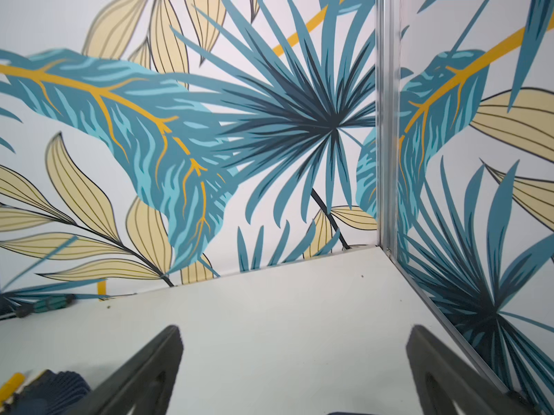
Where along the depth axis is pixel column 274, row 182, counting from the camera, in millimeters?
518 mm or so.
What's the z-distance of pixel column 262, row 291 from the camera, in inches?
I'd say 19.1 in.
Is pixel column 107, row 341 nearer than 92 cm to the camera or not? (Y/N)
Y
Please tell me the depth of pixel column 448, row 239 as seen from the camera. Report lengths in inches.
Depth: 14.2 in.
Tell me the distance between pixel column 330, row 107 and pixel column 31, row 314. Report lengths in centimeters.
About 77.6 cm.
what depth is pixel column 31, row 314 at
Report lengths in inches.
Close to 22.0 in.
